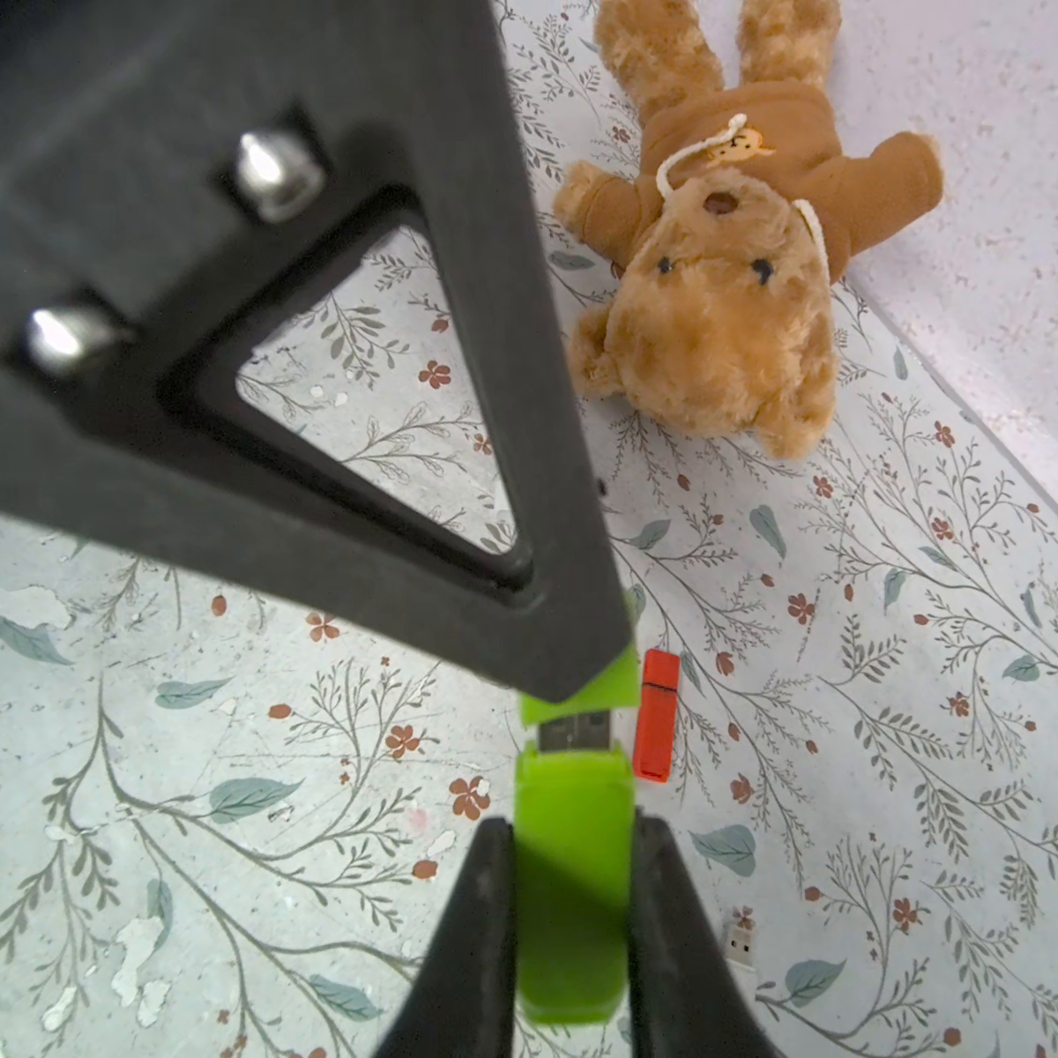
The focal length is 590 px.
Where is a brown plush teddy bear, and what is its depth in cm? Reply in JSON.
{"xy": [733, 233], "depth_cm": 28.1}
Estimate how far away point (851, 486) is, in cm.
38.4
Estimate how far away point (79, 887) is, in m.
0.205
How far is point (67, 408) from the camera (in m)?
0.053
